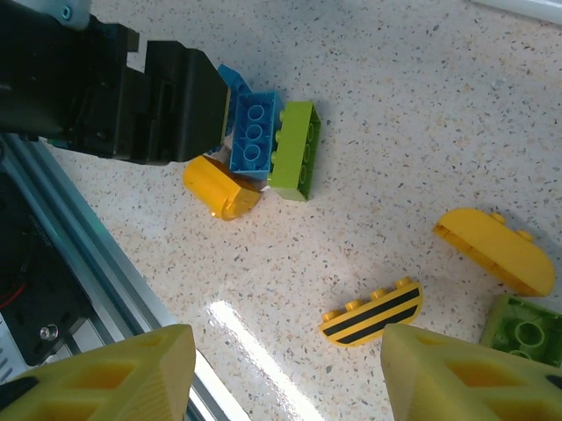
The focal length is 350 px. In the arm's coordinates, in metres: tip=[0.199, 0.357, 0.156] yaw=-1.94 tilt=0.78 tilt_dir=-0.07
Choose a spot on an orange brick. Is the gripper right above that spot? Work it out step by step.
Orange brick: at (220, 188)
Going straight down, the gripper lands at: (341, 324)
Offset right in the picture: about -0.077 m
Offset up in the picture: about 0.090 m
Picture right, in the arm's axes = (cos(yaw), sin(yaw)) = (cos(-1.94), sin(-1.94)) = (-0.361, -0.933)
Picture up, in the arm's axes = (-sin(yaw), cos(yaw)) = (0.933, -0.361)
Move = offset right * picture right + offset up * picture up = -0.077 * (-0.361, -0.933) + 0.090 * (0.933, -0.361) = (0.112, 0.039) m
New position = tip + move = (0.199, 0.357) + (0.112, 0.039) = (0.311, 0.396) m
Distance to move = sqrt(0.112^2 + 0.039^2) = 0.119 m
Lined up (within 0.02 m)? 0.119 >= 0.02, so no
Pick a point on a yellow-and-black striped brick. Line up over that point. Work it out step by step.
Yellow-and-black striped brick: at (373, 312)
Going straight down, the gripper lands at: (341, 324)
Offset right in the picture: about 0.019 m
Offset up in the picture: about 0.006 m
Picture right, in the arm's axes = (cos(yaw), sin(yaw)) = (cos(-1.94), sin(-1.94)) = (-0.361, -0.933)
Picture up, in the arm's axes = (-sin(yaw), cos(yaw)) = (0.933, -0.361)
Move = offset right * picture right + offset up * picture up = 0.019 * (-0.361, -0.933) + 0.006 * (0.933, -0.361) = (-0.001, -0.020) m
New position = tip + move = (0.199, 0.357) + (-0.001, -0.020) = (0.198, 0.337) m
Distance to move = sqrt((-0.001)^2 + (-0.020)^2) = 0.02002 m
Lined up before moving (within 0.02 m)? 0.02002 >= 0.02, so no
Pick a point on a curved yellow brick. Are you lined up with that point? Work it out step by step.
Curved yellow brick: at (496, 250)
Going straight down, the gripper lands at: (341, 324)
Offset right in the picture: about 0.085 m
Offset up in the picture: about 0.037 m
Picture right, in the arm's axes = (cos(yaw), sin(yaw)) = (cos(-1.94), sin(-1.94)) = (-0.361, -0.933)
Picture up, in the arm's axes = (-sin(yaw), cos(yaw)) = (0.933, -0.361)
Move = offset right * picture right + offset up * picture up = 0.085 * (-0.361, -0.933) + 0.037 * (0.933, -0.361) = (0.004, -0.093) m
New position = tip + move = (0.199, 0.357) + (0.004, -0.093) = (0.203, 0.264) m
Distance to move = sqrt(0.004^2 + (-0.093)^2) = 0.093 m
Lined up (within 0.02 m)? 0.093 >= 0.02, so no
